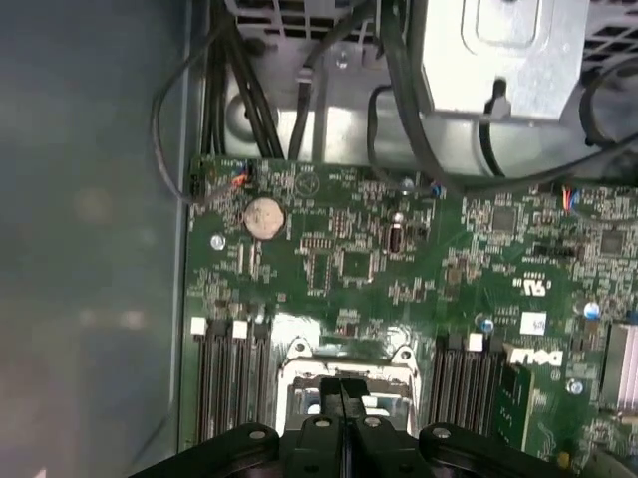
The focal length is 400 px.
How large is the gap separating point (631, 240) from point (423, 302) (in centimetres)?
11.5

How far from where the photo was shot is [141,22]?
0.145 metres

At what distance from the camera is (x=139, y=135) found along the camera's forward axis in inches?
5.94

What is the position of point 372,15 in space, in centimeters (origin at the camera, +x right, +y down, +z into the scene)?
(2.3, -9.7, 16.5)

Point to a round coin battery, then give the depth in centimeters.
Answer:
[263, 214], 20.0 centimeters

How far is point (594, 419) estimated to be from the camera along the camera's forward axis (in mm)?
215

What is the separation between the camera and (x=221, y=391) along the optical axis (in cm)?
21.3

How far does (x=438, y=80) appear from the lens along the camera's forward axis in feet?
0.391

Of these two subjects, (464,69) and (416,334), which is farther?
(416,334)

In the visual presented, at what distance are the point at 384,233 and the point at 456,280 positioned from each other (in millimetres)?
45

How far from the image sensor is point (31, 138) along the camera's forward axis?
0.096 meters

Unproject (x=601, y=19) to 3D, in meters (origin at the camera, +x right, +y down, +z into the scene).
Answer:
(0.118, -0.093, 0.162)

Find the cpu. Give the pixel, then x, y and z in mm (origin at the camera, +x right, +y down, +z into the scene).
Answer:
[309, 403], at (-4, 82, 202)

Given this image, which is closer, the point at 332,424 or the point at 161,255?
the point at 332,424

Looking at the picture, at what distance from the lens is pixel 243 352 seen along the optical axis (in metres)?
0.210

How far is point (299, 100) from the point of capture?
0.706ft

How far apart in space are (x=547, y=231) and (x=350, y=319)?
0.373 ft

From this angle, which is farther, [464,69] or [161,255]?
[161,255]
